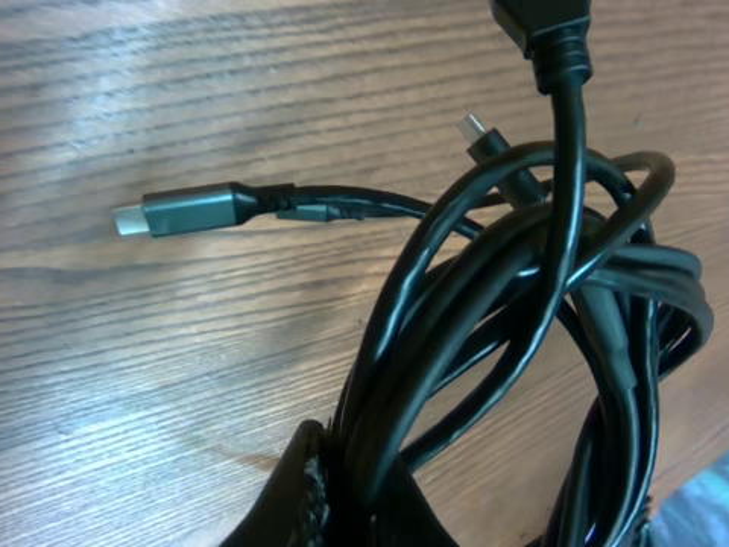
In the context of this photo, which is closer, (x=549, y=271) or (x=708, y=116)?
(x=549, y=271)

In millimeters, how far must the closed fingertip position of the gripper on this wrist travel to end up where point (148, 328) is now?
155

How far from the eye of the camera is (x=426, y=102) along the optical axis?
26.8 cm

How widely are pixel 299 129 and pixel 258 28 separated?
0.046m

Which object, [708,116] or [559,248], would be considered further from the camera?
[708,116]

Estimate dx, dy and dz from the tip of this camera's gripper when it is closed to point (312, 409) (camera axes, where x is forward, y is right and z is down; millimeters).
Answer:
(186, -27, 44)

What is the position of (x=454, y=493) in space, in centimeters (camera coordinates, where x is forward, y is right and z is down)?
(37.6, 6.9, 16.7)

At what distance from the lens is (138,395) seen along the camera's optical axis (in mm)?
224

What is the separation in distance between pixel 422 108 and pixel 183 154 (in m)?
0.130

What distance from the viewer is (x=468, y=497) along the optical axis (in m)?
0.387

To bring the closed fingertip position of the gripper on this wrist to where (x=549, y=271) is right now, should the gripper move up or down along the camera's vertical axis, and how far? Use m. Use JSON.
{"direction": "up", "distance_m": 0.034}

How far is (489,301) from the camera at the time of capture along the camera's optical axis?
0.088 metres

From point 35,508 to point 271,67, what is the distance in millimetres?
221

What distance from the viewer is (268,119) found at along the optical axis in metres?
0.224

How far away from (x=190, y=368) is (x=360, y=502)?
0.180 m

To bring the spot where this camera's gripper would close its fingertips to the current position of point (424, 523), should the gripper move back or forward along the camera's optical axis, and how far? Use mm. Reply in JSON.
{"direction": "back", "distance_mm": 36}

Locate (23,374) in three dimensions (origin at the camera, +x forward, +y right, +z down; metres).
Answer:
(0.196, -0.139, 0.041)

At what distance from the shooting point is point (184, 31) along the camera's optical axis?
0.196 meters

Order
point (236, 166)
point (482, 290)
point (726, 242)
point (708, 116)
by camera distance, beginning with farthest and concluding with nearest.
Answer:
point (726, 242), point (708, 116), point (236, 166), point (482, 290)

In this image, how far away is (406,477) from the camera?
0.232 feet

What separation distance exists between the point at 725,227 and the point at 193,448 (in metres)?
0.537

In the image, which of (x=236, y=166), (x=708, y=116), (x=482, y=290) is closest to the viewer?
(x=482, y=290)

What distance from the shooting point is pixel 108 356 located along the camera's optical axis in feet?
0.697

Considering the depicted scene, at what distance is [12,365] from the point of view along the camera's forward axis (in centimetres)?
19.3

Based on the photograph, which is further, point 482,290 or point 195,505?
point 195,505

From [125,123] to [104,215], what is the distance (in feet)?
0.123

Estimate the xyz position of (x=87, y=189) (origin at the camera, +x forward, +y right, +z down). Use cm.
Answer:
(19.2, -10.9, -3.3)
